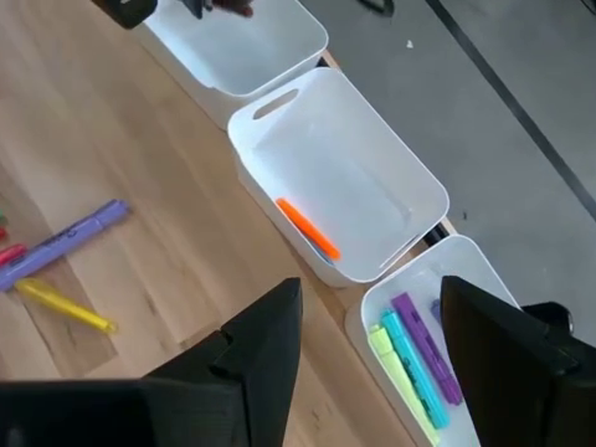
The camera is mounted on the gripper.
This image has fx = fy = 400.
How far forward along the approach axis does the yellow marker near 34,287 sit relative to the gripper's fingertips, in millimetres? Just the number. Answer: 202
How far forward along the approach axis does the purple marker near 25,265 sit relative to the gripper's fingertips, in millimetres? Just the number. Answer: 206
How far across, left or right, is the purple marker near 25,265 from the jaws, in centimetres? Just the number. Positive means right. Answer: -27.2
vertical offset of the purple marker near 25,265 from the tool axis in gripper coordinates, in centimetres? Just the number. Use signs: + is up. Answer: -9.4
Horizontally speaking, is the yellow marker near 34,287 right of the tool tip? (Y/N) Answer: N.
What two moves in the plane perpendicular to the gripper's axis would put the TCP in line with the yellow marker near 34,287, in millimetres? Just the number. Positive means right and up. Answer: (-267, -113)
